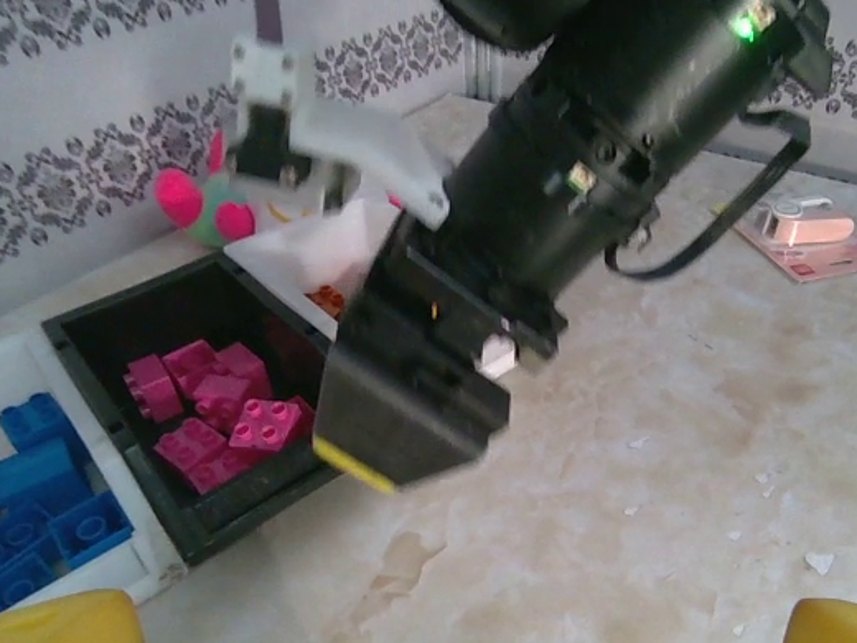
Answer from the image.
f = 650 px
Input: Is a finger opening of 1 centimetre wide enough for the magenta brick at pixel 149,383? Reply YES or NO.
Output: NO
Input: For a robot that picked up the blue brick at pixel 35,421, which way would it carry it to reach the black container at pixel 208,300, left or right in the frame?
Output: right
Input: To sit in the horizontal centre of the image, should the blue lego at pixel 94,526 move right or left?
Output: right
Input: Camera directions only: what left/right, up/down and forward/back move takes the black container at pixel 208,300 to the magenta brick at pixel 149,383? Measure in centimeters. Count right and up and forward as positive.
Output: -2.6, -5.6, -3.1
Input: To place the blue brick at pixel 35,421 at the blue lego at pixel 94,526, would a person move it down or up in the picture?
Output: down
